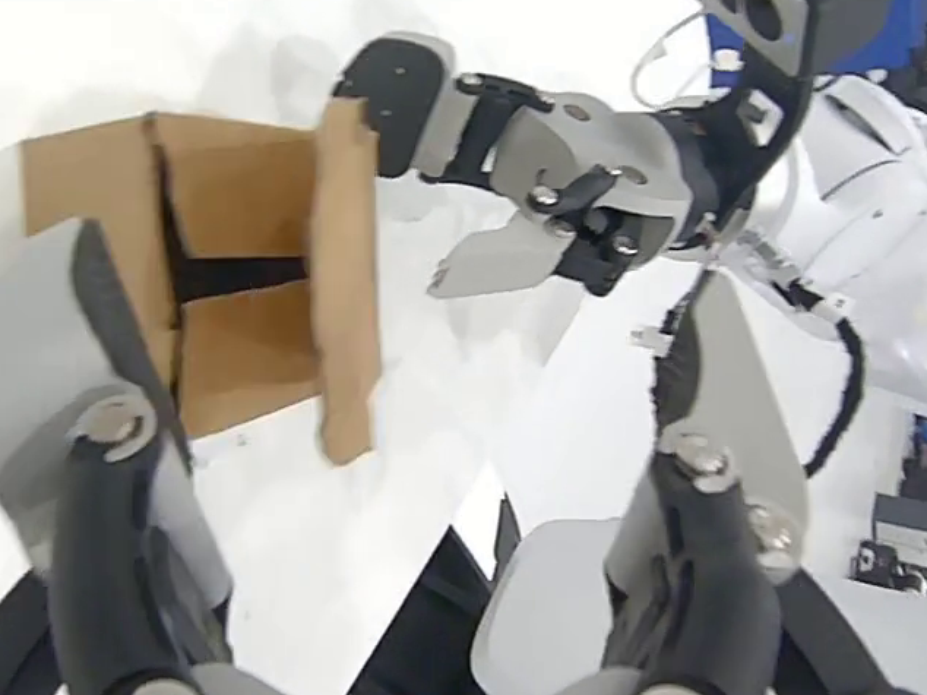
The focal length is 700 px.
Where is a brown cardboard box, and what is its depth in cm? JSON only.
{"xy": [240, 234], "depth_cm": 18.7}
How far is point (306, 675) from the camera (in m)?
0.323
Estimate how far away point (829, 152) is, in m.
0.315
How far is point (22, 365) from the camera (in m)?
0.085
